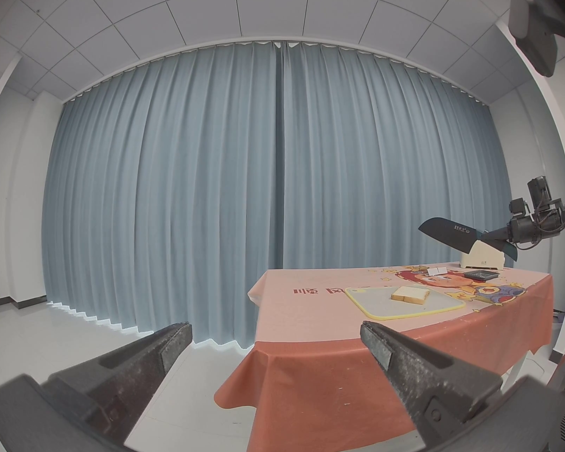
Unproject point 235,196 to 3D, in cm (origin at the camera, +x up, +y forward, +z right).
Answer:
(22.1, 129.8, -33.9)

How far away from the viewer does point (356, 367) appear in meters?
0.19

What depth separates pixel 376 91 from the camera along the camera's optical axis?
143.1cm

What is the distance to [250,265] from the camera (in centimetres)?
126.0

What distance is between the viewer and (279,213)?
4.259ft

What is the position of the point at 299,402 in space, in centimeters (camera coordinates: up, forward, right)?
(-23.3, 17.9, 2.7)

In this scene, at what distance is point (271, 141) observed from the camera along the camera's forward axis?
1309 mm

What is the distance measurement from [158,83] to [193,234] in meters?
1.63

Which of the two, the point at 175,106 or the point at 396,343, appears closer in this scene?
the point at 396,343

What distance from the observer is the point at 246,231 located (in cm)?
127.0

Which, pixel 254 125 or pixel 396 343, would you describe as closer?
pixel 396 343

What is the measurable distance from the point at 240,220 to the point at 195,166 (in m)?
0.56

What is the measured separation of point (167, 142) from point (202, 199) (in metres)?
0.62

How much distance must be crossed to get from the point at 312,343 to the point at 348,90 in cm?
192.7

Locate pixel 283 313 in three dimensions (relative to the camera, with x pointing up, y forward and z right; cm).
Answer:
(-16.8, 32.9, 0.3)

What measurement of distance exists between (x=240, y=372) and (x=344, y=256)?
1.24m

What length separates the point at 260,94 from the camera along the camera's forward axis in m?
1.35

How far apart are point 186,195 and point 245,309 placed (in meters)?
0.99

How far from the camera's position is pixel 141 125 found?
1.28 m

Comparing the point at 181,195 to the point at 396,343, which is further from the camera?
the point at 181,195

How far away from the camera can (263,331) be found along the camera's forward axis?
25.6 centimetres
